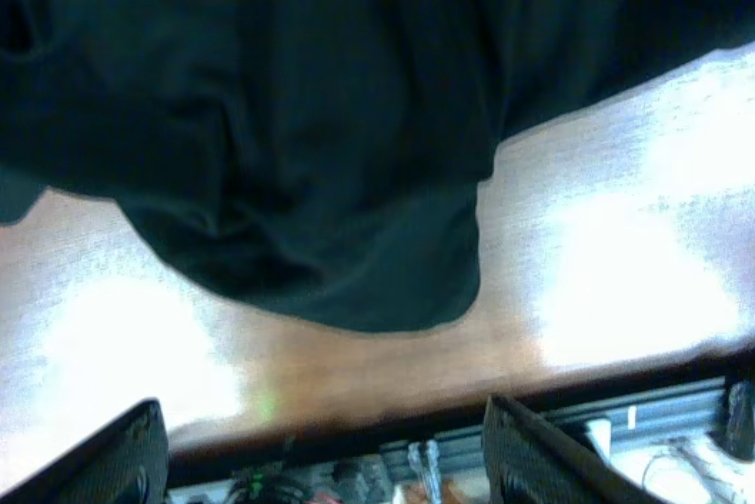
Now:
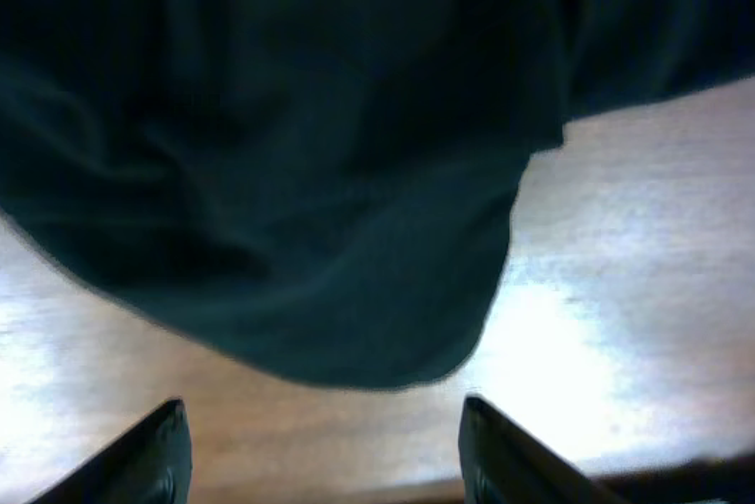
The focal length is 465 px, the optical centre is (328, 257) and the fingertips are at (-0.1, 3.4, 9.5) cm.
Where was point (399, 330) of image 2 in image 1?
[415, 293]
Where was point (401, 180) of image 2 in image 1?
[395, 209]
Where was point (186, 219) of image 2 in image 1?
[268, 252]
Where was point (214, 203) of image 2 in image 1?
[283, 243]
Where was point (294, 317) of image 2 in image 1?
[345, 296]
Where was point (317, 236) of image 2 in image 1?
[349, 249]
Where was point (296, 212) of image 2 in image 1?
[332, 240]
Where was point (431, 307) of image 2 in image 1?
[435, 276]
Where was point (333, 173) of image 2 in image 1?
[351, 212]
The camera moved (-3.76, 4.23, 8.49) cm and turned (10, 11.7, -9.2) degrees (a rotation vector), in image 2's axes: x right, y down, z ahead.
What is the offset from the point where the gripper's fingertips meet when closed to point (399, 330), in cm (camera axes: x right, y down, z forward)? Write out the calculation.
Match in image 1: (415, 293)
Lens distortion: small
With the camera's turn undone = (415, 293) rotated by (-10, -11.7, 9.2) degrees = (307, 381)
Parallax in x = 307 − 399 = -92 px
Pixels from centre = 307 − 328 = -21 px
Depth = (focal length × move right − pixels from centre × move ahead) / parallax = (465 × (-3.76) − (-21) × 8.49) / (-92) = (-1748.4 − (-178.29)) / (-92) = -1570.11 / (-92) = 17.1 cm
Right of the camera = (x − centre x) × depth / focal length = (399 − 328) × 17.1 / 465 = 2.6 cm
Down from the camera = (y − centre y) × depth / focal length = (330 − 257) × 17.1 / 465 = 2.7 cm
From the fingertips = (right, down, depth) − fingertips = (2.6, 2.7, 17.1) − (-0.1, 3.4, 9.5) = (2.7, -0.7, 7.6) cm
Between the fingers? no
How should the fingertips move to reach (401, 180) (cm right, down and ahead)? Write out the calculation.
Match in image 1: (395, 209)
Lens distortion: small
With the camera's turn undone = (395, 209) rotated by (-10, -11.7, 9.2) degrees = (300, 294)
Parallax in y = 294 − 180 = 114 px
Pixels from centre = 294 − 257 = 37 px
Depth = (focal length × move down − pixels from centre × move ahead) / parallax = (465 × 4.23 − 37 × 8.49) / 114 = (1966.95 − 314.13) / 114 = 1652.82 / 114 = 14.5 cm
Right of the camera = (x − centre x) × depth / focal length = (401 − 328) × 14.5 / 465 = 2.3 cm
Down from the camera = (y − centre y) × depth / focal length = (180 − 257) × 14.5 / 465 = -2.4 cm
From the fingertips = (right, down, depth) − fingertips = (2.3, -2.4, 14.5) − (-0.1, 3.4, 9.5) = (2.4, -5.8, 5.0) cm
Between the fingers? no
